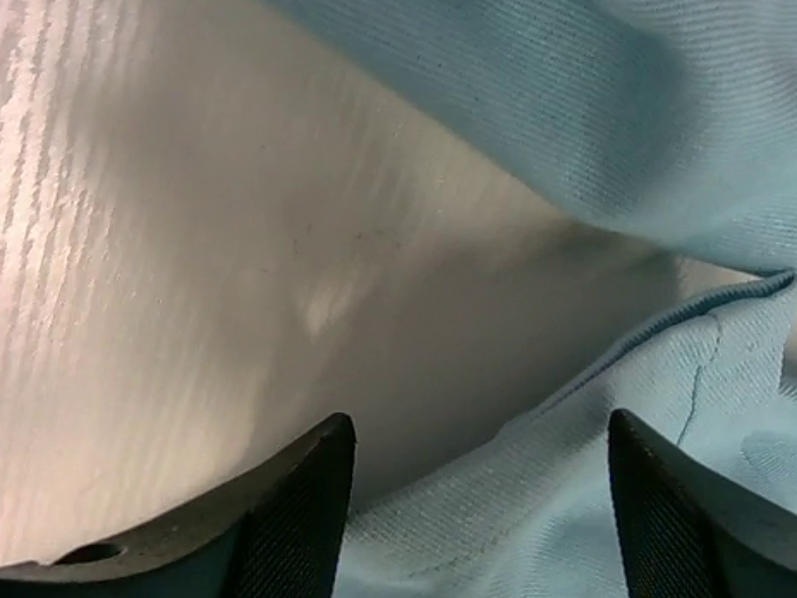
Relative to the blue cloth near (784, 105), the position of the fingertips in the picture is lower.
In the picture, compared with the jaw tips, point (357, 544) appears lower.
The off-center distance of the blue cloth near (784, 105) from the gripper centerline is 61mm to the right.
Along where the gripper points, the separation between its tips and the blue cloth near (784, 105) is 38mm.
